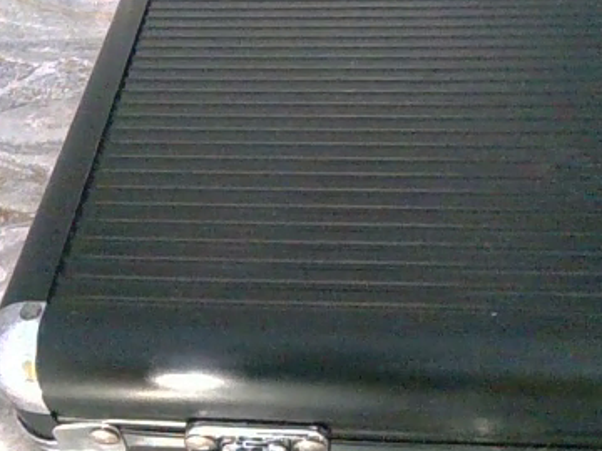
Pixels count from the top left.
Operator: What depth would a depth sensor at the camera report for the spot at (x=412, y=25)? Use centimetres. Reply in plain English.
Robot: It's roughly 18 centimeters from the lens.
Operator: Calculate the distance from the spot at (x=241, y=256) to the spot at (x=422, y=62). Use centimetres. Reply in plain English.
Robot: My estimate is 8 centimeters.
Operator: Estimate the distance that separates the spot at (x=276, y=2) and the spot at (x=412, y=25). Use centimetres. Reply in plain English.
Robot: The distance is about 4 centimeters.
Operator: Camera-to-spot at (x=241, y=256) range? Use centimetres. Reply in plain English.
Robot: About 13 centimeters from the camera.
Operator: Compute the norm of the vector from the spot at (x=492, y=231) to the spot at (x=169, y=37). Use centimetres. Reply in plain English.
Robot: The distance is about 10 centimeters.
